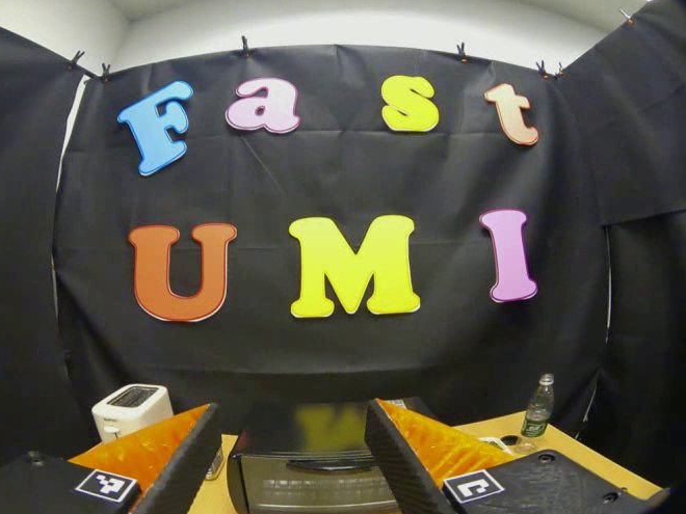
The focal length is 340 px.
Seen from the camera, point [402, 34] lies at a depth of 99.1 cm.
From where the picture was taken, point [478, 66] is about 93.8 cm away.
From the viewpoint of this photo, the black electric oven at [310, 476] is 34.6 cm away.
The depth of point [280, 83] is 87.0 cm.
